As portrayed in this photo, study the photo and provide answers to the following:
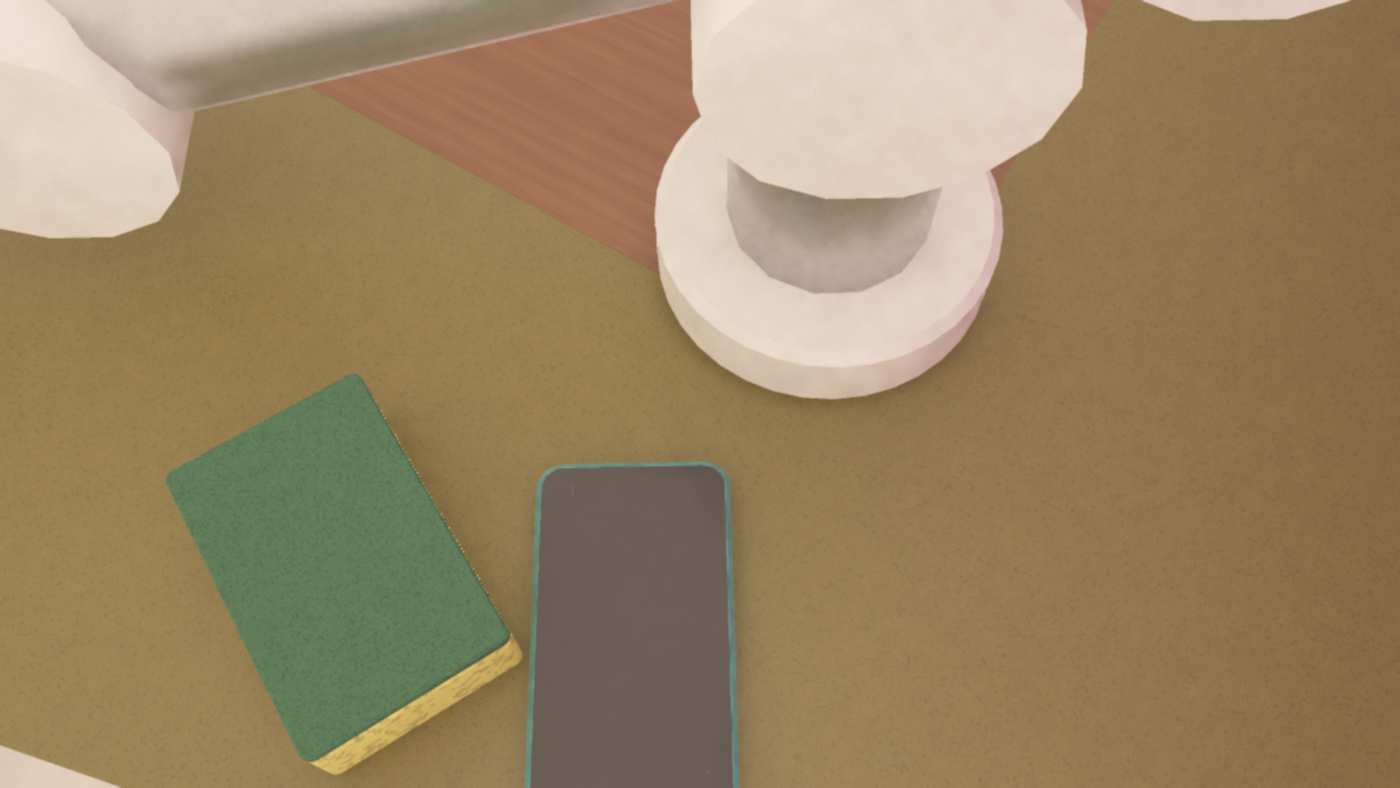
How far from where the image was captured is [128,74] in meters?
0.375

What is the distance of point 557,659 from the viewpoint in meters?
0.416

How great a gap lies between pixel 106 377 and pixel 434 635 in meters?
0.182

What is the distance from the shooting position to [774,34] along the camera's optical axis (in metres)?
0.295

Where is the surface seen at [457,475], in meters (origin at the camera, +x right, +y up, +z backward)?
(-0.089, -0.030, -0.453)

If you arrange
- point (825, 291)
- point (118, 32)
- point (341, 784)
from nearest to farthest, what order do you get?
point (118, 32), point (341, 784), point (825, 291)

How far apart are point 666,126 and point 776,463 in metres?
0.158

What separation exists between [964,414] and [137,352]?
318mm

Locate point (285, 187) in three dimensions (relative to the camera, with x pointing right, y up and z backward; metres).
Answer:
(-0.171, 0.085, -0.507)

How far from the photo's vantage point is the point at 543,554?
0.432m

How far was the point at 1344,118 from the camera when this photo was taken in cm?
51.7

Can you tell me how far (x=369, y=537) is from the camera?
0.408 m

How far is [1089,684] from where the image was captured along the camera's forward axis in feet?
1.375

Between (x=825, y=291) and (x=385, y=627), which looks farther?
(x=825, y=291)

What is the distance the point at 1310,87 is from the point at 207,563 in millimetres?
476

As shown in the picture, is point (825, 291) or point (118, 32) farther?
point (825, 291)

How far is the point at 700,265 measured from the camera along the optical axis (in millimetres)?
449

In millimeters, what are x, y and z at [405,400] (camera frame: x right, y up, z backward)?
(-111, -2, -466)

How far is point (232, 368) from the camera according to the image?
18.61 inches

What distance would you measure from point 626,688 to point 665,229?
166 millimetres

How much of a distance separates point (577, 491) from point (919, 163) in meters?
0.174

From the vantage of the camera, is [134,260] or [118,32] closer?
[118,32]

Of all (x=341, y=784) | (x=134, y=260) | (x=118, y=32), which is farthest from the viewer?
(x=134, y=260)
